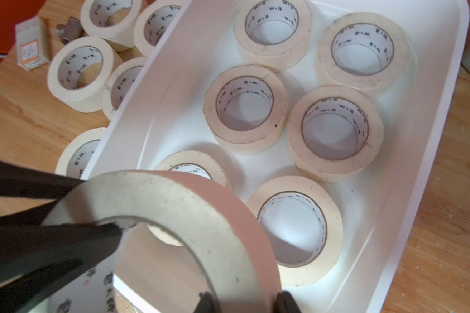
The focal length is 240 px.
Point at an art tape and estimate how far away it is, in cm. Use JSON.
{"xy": [335, 134], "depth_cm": 33.8}
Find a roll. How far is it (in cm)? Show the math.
Location: (275, 47)
Edge pixels: (236, 17), (309, 39)
Size in the image = sqrt((309 - 236)^2 + (39 - 17)^2) = 76 px
True size: about 11.7 cm
Depth = focal length * true size / size in the image = 240 * 11.7 / 76 = 36.9 cm
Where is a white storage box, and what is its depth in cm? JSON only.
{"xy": [158, 125], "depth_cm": 36.0}
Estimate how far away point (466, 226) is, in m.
0.289
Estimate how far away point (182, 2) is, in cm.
42.6
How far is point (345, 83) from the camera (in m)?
0.318
